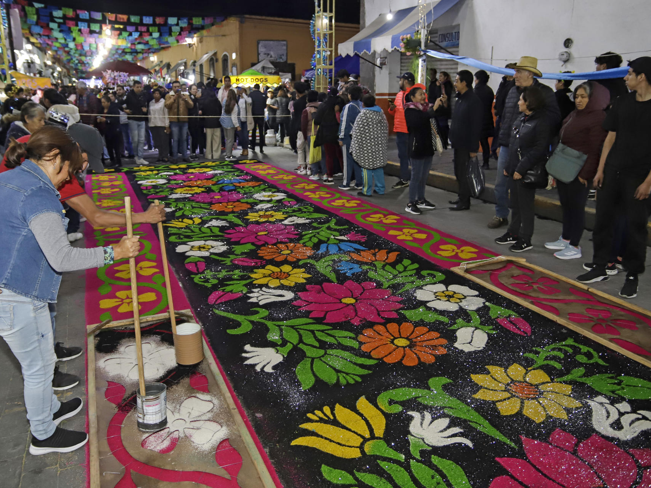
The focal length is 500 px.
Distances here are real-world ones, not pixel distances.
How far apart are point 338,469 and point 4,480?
1.39m

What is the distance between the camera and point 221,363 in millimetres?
2932

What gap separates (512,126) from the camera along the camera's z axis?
192 inches

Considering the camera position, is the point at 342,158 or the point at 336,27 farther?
the point at 336,27

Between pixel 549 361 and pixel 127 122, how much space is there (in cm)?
921

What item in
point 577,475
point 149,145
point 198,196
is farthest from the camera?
point 149,145

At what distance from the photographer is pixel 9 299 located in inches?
78.0

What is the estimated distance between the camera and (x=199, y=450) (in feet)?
7.31

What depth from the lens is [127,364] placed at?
9.58ft

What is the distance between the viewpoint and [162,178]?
27.8 feet

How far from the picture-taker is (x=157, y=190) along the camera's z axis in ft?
25.0

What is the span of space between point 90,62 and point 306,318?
5042 centimetres

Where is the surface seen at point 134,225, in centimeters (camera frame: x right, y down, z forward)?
(-211, -20, 546)

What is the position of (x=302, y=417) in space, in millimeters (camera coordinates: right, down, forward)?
(-111, 855, 2445)

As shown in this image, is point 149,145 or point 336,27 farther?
point 336,27

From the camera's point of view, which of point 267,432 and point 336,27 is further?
point 336,27

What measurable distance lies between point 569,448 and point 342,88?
329 inches

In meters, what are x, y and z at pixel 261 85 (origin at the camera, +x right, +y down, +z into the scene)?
(-2.03, -5.03, 15.78)

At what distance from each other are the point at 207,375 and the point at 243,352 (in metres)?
0.30

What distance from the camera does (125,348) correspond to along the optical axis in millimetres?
3093

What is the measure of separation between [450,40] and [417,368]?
32.0 feet

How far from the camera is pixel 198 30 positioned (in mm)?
22178

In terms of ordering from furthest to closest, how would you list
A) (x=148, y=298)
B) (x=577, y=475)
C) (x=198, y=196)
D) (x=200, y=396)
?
(x=198, y=196) > (x=148, y=298) > (x=200, y=396) > (x=577, y=475)
